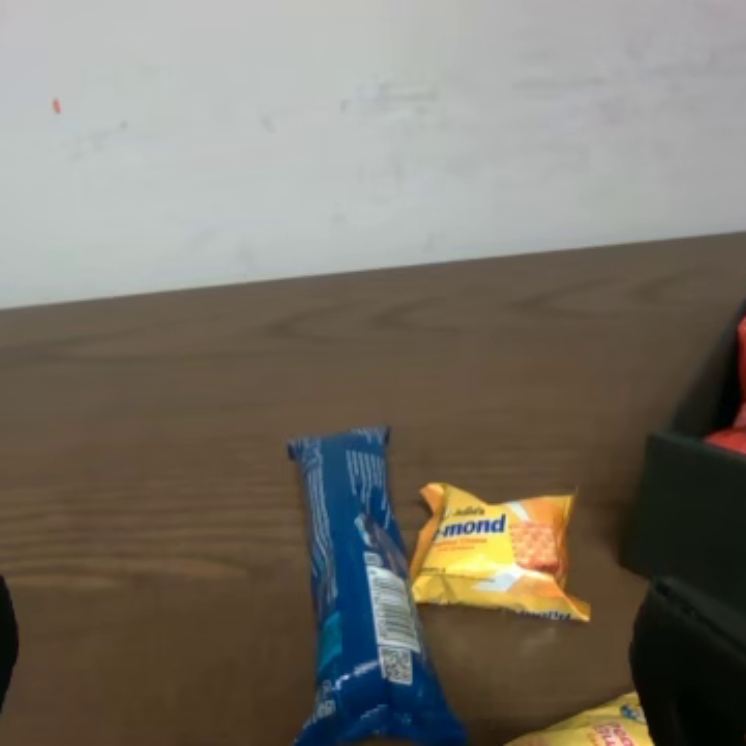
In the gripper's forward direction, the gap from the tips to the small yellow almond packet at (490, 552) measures fifteen centimetres.
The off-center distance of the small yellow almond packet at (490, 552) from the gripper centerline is seven centimetres to the right.
